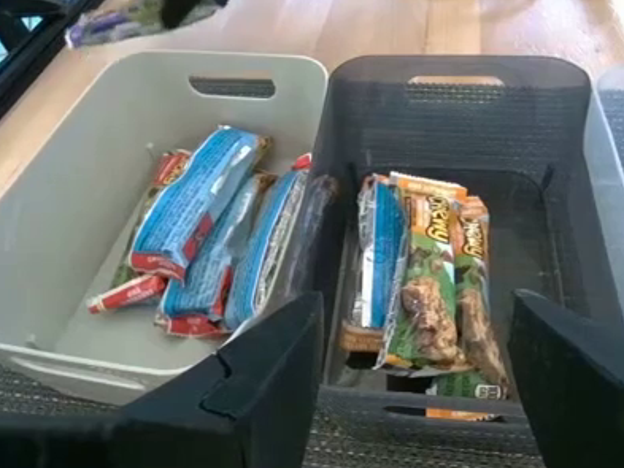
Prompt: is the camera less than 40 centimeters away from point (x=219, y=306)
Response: Yes

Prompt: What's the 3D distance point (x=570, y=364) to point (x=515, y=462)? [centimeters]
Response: ~18.7 centimeters

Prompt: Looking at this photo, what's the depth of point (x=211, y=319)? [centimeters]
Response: ~27.6 centimeters

